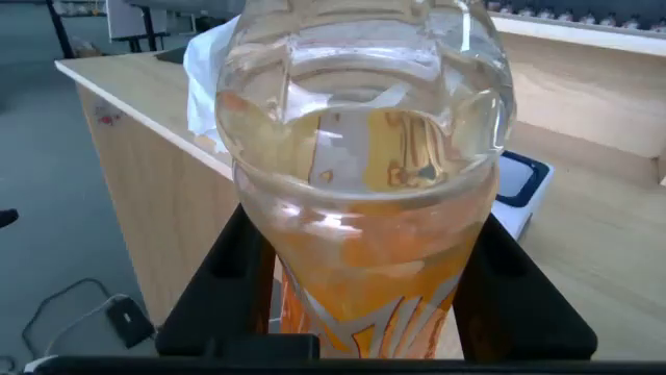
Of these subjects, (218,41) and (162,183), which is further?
(162,183)

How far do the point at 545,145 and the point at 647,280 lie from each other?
298 millimetres

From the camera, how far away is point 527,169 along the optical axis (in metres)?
0.333

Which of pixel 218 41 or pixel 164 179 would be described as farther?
pixel 164 179

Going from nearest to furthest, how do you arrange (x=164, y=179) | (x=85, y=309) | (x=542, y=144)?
(x=542, y=144)
(x=164, y=179)
(x=85, y=309)

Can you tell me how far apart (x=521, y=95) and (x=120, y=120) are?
36.07 inches

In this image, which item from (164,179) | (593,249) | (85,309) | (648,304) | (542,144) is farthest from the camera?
(85,309)

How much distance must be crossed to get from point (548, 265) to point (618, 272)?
65 millimetres

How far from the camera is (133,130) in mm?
896

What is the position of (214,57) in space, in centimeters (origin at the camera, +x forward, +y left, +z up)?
(50.9, 17.1, 19.9)

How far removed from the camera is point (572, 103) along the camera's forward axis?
0.581m

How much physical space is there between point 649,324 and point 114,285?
163.0 cm

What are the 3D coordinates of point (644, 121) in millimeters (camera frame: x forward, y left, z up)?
(527, -495, 109)

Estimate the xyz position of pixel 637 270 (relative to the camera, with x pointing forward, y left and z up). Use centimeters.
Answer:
(32.0, -29.2, -7.5)

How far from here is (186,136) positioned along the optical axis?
1.640 ft

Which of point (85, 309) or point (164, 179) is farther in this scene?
point (85, 309)

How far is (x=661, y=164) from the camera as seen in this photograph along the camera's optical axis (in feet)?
1.601

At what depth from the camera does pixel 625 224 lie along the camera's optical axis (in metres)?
0.381

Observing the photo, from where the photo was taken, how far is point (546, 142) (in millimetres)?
566

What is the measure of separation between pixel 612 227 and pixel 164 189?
3.473 ft

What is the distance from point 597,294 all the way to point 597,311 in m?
0.022

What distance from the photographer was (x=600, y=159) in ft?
1.706

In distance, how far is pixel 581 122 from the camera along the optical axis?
1.914 feet
